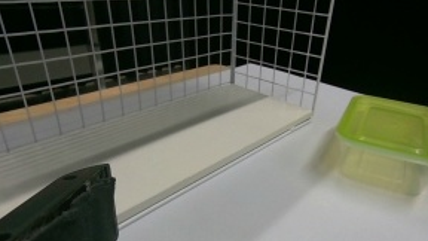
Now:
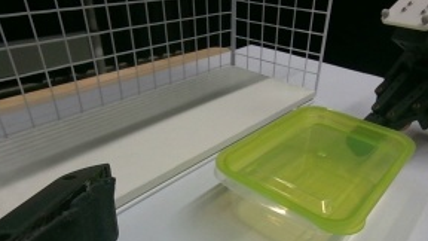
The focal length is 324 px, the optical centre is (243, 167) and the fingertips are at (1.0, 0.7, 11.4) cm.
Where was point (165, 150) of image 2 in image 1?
[166, 167]
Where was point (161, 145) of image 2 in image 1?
[162, 161]
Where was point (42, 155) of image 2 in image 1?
[43, 170]
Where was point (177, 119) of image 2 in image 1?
[178, 136]
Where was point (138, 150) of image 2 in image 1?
[140, 167]
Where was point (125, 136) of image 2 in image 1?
[126, 152]
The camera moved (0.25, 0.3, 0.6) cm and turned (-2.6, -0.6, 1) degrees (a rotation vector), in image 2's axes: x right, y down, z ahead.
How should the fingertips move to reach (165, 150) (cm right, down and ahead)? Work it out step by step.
Match in image 1: (166, 167)
Lens distortion: small
Corrected for the turn = (166, 167) rotated by (2.6, 0.6, -1) degrees = (169, 154)
Shift in x = 169 - 165 = 4 px, too small to triangulate
Depth by eye ~ 30.6 cm
Right of the camera = (x - centre x) * depth / focal length = (165 - 243) * 30.6 / 324 = -7.4 cm
Down from the camera = (y - centre y) * depth / focal length = (150 - 167) * 30.6 / 324 = -1.6 cm
Offset = (right, down, depth) - fingertips = (-7.4, -1.6, 30.6) - (1.0, 0.7, 11.4) = (-8.4, -2.3, 19.2) cm
If I closed now, would that point be between the fingertips? no
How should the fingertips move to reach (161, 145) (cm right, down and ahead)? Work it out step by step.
Match in image 1: (162, 161)
Lens distortion: small
Corrected for the turn = (162, 161) rotated by (2.6, 0.6, -1) degrees = (165, 148)
Shift in x = 165 - 161 = 4 px, too small to triangulate
Depth by eye ~ 31.4 cm
Right of the camera = (x - centre x) * depth / focal length = (161 - 243) * 31.4 / 324 = -7.9 cm
Down from the camera = (y - centre y) * depth / focal length = (145 - 167) * 31.4 / 324 = -2.1 cm
Offset = (right, down, depth) - fingertips = (-7.9, -2.1, 31.4) - (1.0, 0.7, 11.4) = (-8.9, -2.8, 20.0) cm
If I closed now, would that point be between the fingertips? no
